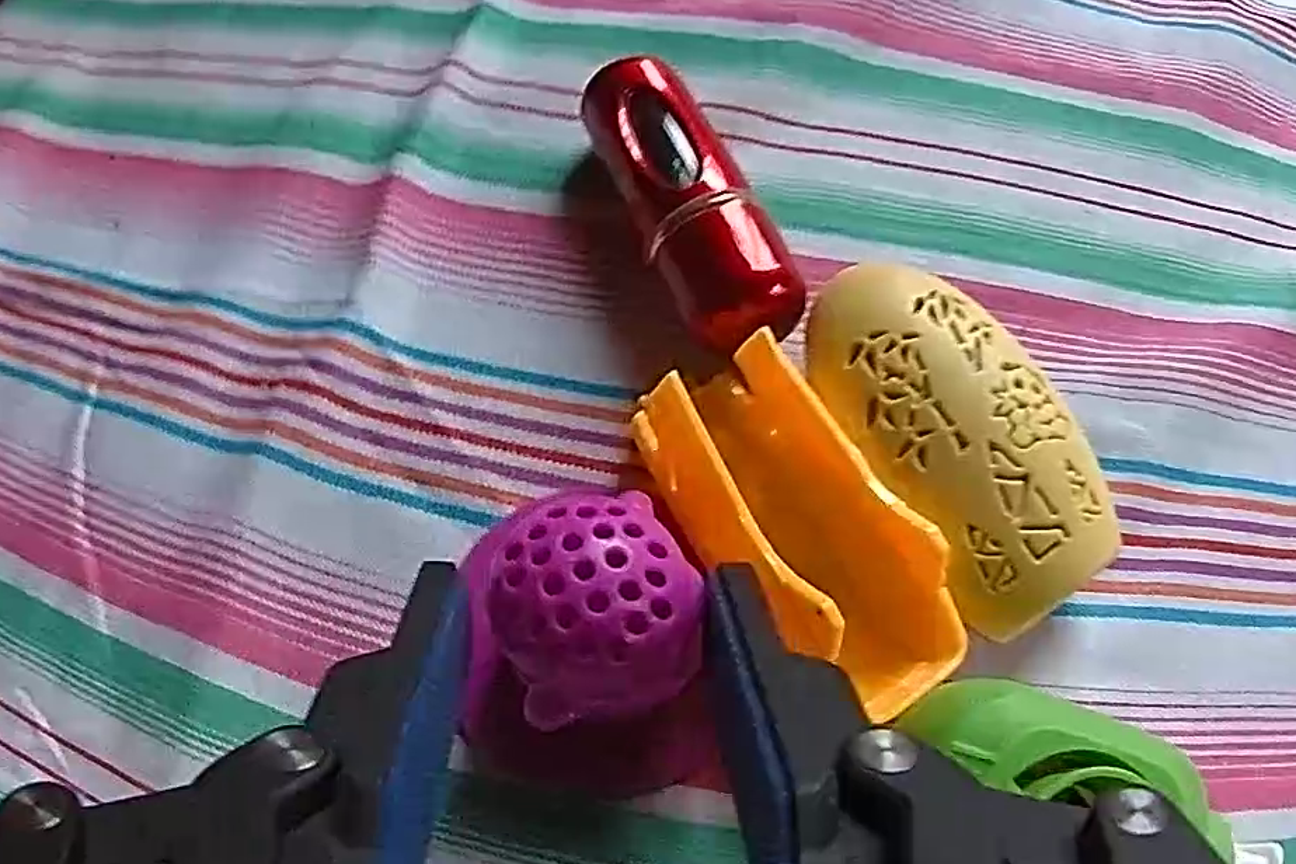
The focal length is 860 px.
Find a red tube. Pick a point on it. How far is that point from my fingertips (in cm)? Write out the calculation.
Where the fingertips would meet: pixel (590, 595), depth ≈ 12.9 cm
Red tube: pixel (716, 247), depth ≈ 16.1 cm
Ahead = object depth − fingertip depth = 16.1 − 12.9 = 3.2 cm
Right of the fingertips ≈ 2.4 cm
Down from the fingertips ≈ -5.7 cm
Total distance = √(ahead² + right² + down²) = √(3.2² + 2.4² + (-5.7)²) = 7.0 cm
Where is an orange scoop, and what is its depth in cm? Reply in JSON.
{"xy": [762, 481], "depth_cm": 14.2}
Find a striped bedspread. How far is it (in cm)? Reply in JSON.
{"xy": [255, 279], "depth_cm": 18.9}
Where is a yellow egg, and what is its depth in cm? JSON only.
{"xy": [919, 373], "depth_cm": 14.0}
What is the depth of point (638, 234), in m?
0.187
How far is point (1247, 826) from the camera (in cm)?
11.3
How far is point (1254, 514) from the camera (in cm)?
14.3
